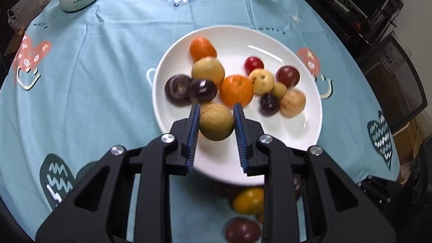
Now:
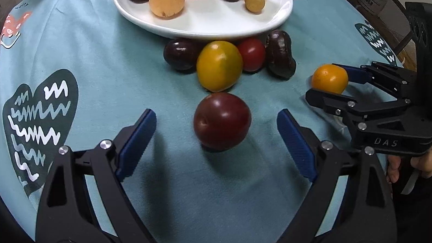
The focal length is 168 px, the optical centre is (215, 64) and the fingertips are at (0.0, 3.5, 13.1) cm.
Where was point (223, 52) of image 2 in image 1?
[255, 198]
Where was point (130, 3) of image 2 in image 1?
[170, 108]
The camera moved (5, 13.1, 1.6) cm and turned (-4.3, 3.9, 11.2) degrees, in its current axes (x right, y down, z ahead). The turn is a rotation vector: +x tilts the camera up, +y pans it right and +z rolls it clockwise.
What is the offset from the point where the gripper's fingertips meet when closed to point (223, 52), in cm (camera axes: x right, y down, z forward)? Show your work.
In image 1: (255, 198)
Lens distortion: too large to triangulate
Depth ≈ 12.8 cm
Right of the camera = (x − centre x) × depth / focal length = (223 − 215) × 12.8 / 168 = 0.6 cm
Down from the camera = (y − centre y) × depth / focal length = (52 − 64) × 12.8 / 168 = -0.9 cm
Offset = (right, down, depth) − fingertips = (0.6, -0.9, 12.8) − (0.0, 3.5, 13.1) = (0.6, -4.4, -0.3) cm
Would closing now pinch that exact spot? no
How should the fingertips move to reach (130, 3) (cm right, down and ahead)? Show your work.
In image 1: (170, 108)
Lens distortion: too large to triangulate
Depth ≈ 19.1 cm
Right of the camera ≈ -11.2 cm
Down from the camera ≈ -8.0 cm
Offset = (right, down, depth) − fingertips = (-11.2, -8.0, 19.1) − (0.0, 3.5, 13.1) = (-11.2, -11.5, 6.0) cm
Would closing now pinch that exact spot? no
